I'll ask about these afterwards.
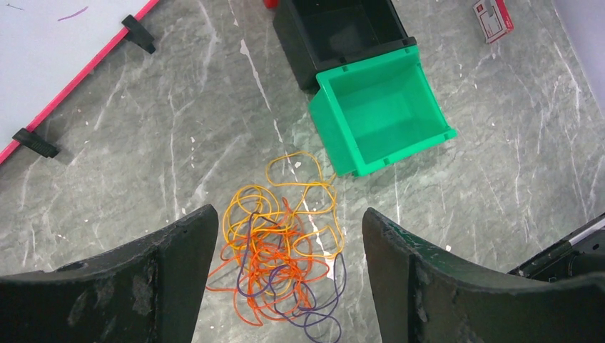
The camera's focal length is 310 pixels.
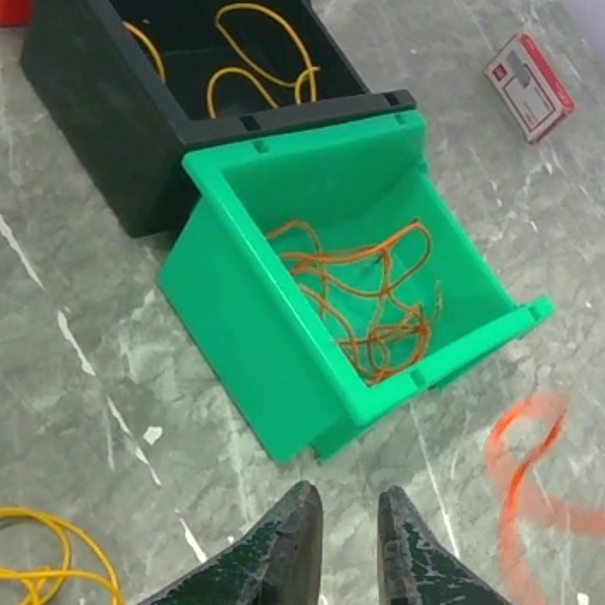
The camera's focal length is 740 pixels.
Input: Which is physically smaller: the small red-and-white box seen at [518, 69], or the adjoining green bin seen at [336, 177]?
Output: The small red-and-white box.
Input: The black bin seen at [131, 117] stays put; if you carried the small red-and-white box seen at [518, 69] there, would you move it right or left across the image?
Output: Left.
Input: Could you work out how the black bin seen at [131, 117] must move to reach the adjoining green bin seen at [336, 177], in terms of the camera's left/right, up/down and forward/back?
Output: 0.077 m right, 0.005 m down and 0.061 m forward.
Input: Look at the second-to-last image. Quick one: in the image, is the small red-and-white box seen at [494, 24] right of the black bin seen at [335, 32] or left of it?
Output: Right.
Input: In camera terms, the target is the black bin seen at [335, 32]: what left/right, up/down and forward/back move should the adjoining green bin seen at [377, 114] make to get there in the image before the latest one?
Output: 0.058 m left, 0.117 m up and 0.002 m forward.
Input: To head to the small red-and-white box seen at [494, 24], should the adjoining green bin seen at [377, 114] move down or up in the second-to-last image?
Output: Up.
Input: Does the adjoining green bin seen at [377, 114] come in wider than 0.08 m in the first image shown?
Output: Yep.
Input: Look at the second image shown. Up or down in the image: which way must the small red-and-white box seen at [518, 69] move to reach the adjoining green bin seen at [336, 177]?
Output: Down.
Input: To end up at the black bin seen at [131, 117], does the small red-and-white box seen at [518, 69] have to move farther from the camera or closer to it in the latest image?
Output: Closer.
